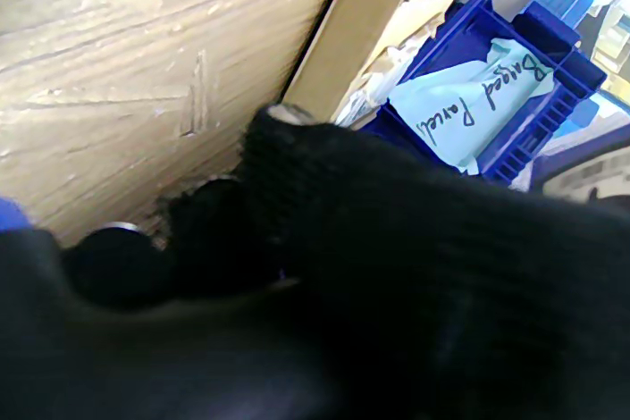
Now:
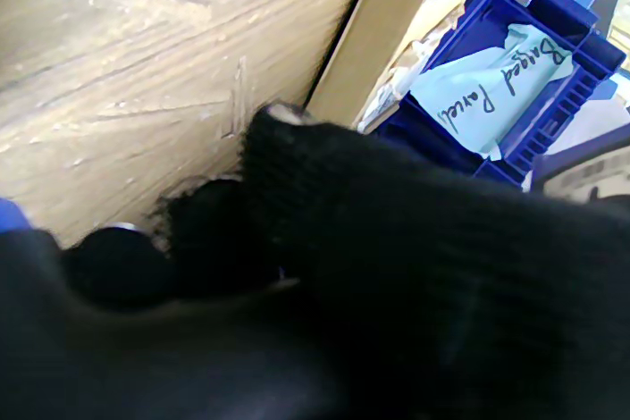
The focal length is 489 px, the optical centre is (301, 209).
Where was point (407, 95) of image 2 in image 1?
[386, 104]
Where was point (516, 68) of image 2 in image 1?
[498, 82]
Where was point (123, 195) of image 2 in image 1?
[64, 192]
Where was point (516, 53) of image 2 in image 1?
[497, 67]
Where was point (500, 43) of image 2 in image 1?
[483, 57]
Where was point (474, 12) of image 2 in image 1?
[457, 24]
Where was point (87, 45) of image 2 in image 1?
[8, 21]
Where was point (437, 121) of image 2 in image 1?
[415, 133]
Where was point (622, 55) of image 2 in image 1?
[603, 75]
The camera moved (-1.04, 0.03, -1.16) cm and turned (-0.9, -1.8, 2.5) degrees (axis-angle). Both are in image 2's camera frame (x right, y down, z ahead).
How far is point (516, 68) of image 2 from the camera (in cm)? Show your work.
In image 1: (498, 82)
Lens distortion: small
Corrected for the turn = (498, 82) rotated by (0.9, 1.8, -2.5) degrees = (511, 63)
Shift in x = 511 - 516 = -5 px, too small to triangulate
Estimated depth ≈ 42.4 cm
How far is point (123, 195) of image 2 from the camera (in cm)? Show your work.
In image 1: (64, 192)
Lens distortion: small
Corrected for the turn = (64, 192) rotated by (0.9, 1.8, -2.5) degrees = (82, 194)
Shift in x = 82 - 123 = -41 px
Pixels from centre = 82 - 301 = -219 px
Depth = (focal length * move right - pixels from centre * move ahead) / shift = (489 * (-1.04) - (-219) * (-1.16)) / (-41) = (-508.56 - 254.04) / (-41) = -762.6 / (-41) = 18.6 cm
